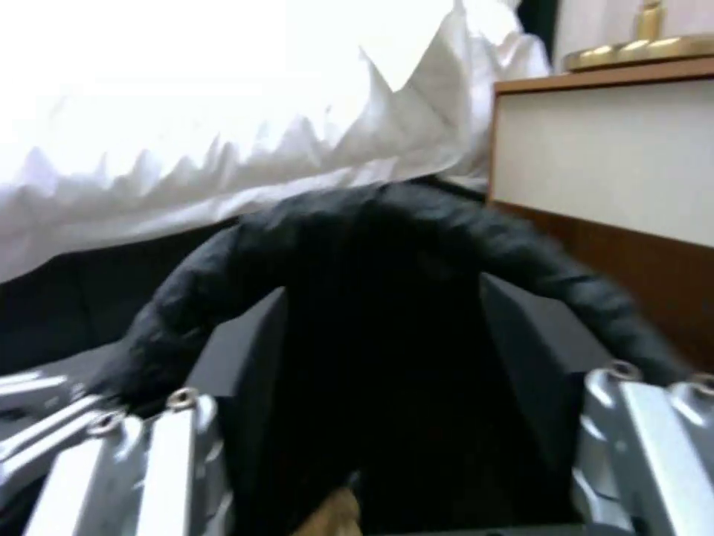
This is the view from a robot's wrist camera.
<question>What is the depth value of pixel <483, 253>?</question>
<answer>Approximately 13.9 cm.</answer>
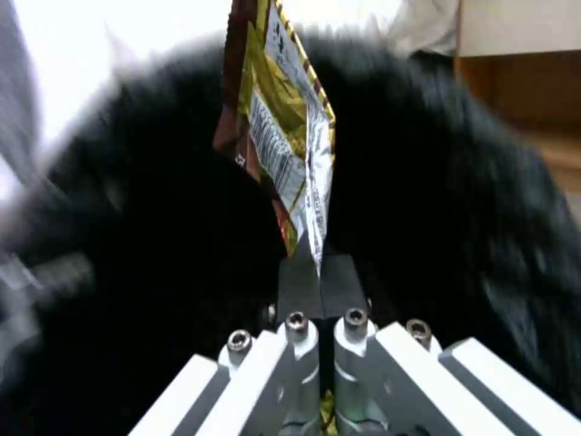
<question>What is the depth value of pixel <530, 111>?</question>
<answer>Approximately 105.6 cm.</answer>
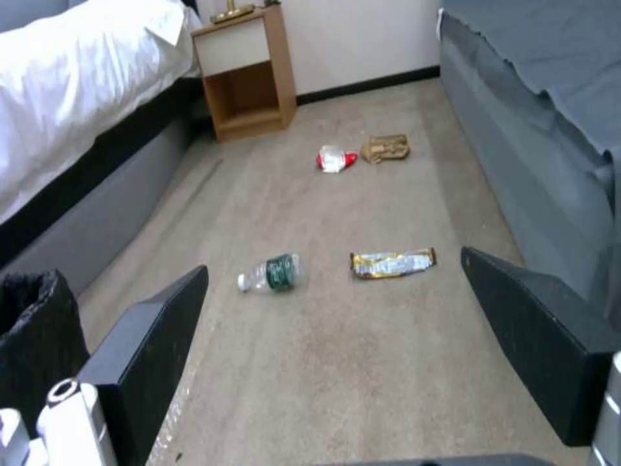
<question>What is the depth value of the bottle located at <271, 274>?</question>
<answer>Approximately 77.6 cm.</answer>
